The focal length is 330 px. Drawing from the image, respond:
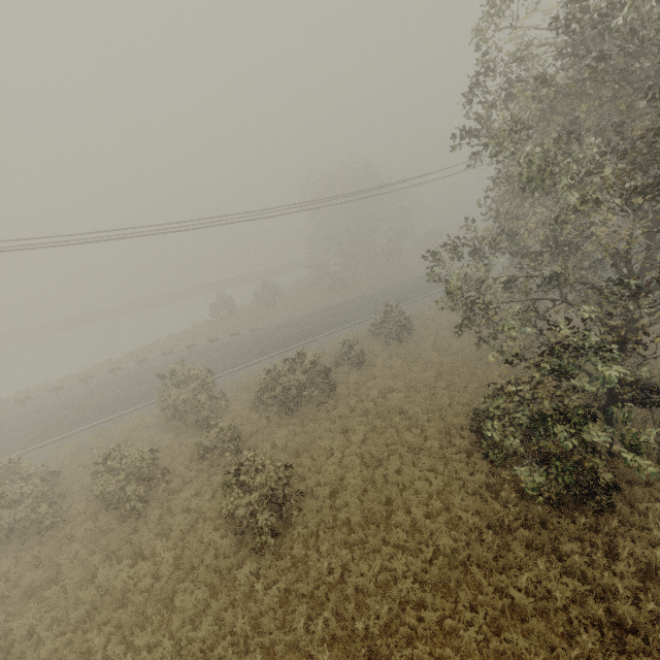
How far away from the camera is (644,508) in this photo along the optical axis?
33.8ft

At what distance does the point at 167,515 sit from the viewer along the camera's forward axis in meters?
13.6

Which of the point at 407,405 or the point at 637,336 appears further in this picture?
the point at 407,405

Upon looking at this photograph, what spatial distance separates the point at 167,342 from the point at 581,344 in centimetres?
3438

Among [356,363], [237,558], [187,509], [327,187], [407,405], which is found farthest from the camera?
[327,187]

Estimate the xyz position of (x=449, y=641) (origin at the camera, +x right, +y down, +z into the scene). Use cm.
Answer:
(301, 789, 835)

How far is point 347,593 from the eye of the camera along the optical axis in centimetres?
963

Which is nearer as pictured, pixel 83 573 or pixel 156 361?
pixel 83 573

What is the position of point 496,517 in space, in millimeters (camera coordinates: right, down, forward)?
(5449, 6124, 10797)

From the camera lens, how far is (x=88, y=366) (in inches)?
1284

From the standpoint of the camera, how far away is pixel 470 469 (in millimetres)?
12867

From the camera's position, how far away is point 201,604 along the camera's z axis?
392 inches

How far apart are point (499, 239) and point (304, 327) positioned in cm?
2054

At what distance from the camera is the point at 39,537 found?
43.1 ft

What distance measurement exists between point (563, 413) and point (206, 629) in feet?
37.6

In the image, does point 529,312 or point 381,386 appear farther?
point 381,386

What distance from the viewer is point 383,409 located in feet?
56.9

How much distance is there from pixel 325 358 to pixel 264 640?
53.8ft

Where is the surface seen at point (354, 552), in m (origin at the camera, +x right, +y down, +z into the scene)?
(0.80, 7.32, 10.87)

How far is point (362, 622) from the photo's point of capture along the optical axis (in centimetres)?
864

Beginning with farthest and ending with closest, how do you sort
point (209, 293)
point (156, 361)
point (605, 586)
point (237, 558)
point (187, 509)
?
1. point (209, 293)
2. point (156, 361)
3. point (187, 509)
4. point (237, 558)
5. point (605, 586)

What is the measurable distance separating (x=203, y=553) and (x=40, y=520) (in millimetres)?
6951

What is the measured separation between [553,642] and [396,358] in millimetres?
15391
